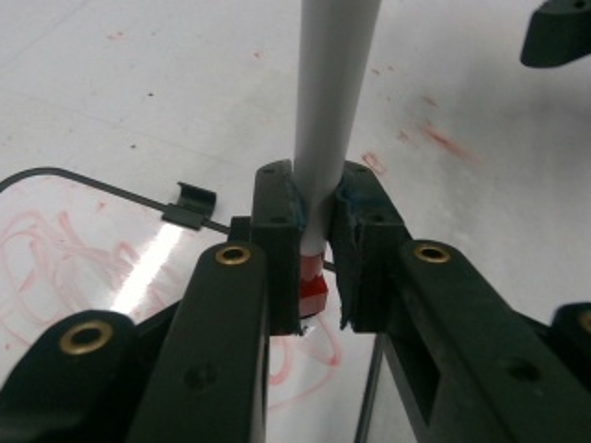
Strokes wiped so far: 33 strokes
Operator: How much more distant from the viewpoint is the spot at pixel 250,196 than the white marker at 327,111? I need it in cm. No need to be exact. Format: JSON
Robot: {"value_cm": 9}
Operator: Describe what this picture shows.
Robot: A black robot gripper holds a white marker with a red tip over a whitish surface covered in red scribbles and smudges, with a thin black cable lying across it.
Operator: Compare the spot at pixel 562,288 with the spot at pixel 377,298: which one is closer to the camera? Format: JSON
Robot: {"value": "spot at pixel 377,298"}
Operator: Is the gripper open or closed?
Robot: Closed around an object
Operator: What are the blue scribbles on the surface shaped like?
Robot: The scribbles are red, not blue, and they are loose, looping lines.
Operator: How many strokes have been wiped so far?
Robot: 33 strokes have been wiped so far.
